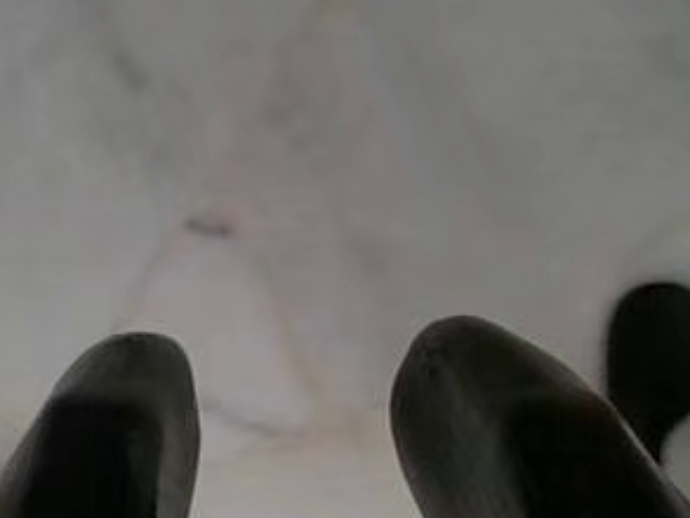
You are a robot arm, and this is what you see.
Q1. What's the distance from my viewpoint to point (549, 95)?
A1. 25.8 inches

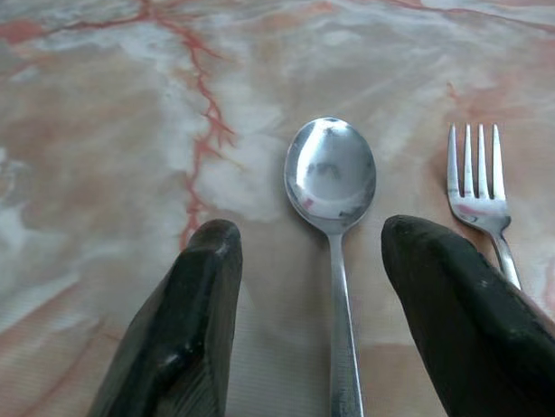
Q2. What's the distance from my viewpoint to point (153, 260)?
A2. 5.9 inches

